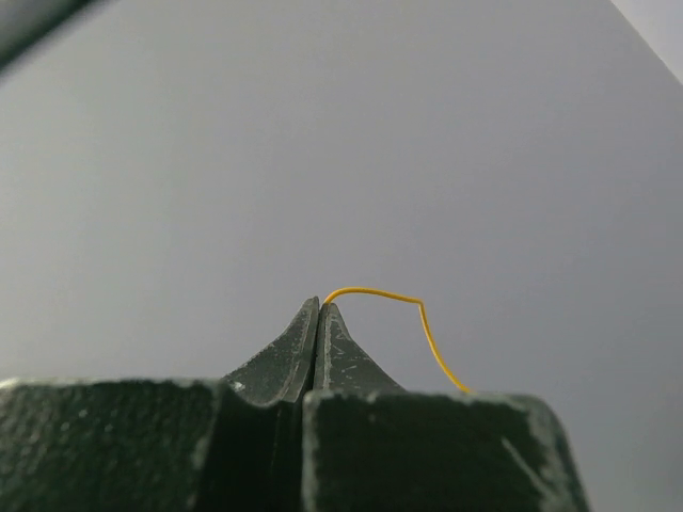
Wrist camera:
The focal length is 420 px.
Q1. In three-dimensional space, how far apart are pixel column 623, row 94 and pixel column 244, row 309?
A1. 0.707 metres

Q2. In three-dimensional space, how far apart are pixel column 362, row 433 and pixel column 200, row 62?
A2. 0.751 metres

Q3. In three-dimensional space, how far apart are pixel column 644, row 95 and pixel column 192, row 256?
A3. 0.777 metres

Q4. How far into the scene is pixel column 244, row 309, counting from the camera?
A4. 0.656 metres

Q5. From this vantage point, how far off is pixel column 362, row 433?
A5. 0.032 metres

